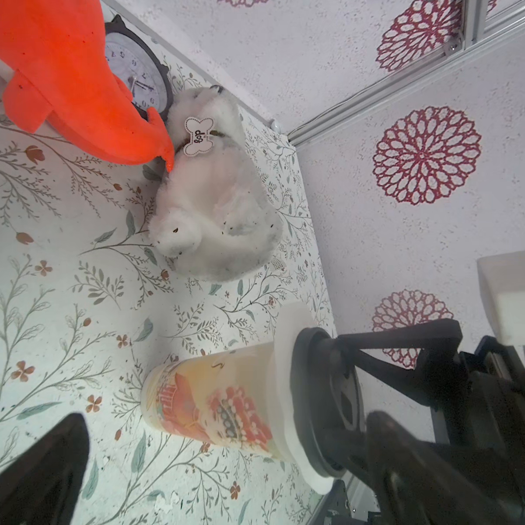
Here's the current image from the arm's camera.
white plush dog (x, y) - (216,213)
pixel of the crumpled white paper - Not visible.
